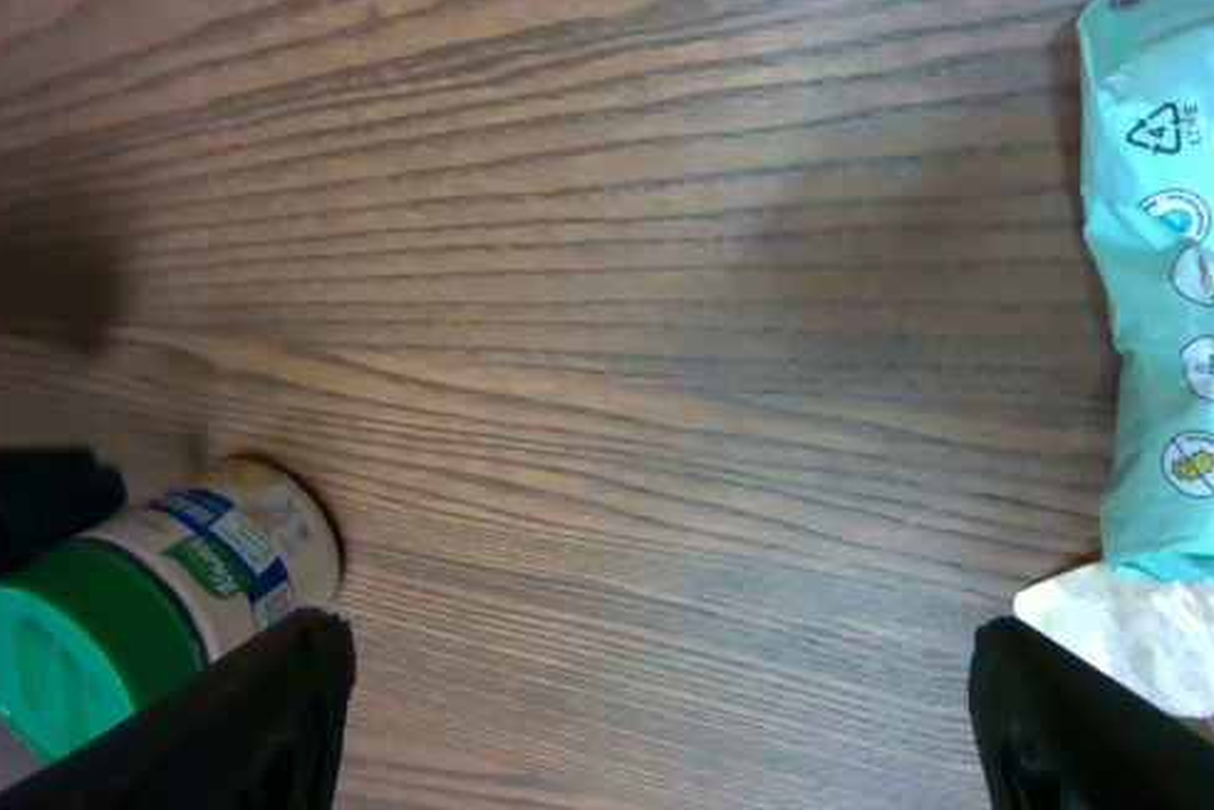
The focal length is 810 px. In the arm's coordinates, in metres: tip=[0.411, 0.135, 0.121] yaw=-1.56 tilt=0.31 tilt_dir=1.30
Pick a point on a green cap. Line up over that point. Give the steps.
Green cap: pixel (80, 645)
Where the gripper would land: (821, 337)
Error right in the picture ≈ -0.181 m
Error up in the picture ≈ -0.079 m
Picture right, in the arm's axes = (cos(yaw), sin(yaw)) = (cos(-1.56), sin(-1.56)) = (0.011, -1.000)
Picture up, in the arm's axes = (-sin(yaw), cos(yaw)) = (1.000, 0.011)
Move = error right × picture right + error up × picture up = -0.181 × (0.011, -1.000) + (-0.079) × (1.000, 0.011) = (-0.081, 0.180) m
Target = tip + move = (0.411, 0.135) + (-0.081, 0.180) = (0.330, 0.315) m
Distance to move = √((-0.081)² + 0.180²) = 0.197 m
Lined up already (within 0.02 m)? 0.197 ≥ 0.02, so no
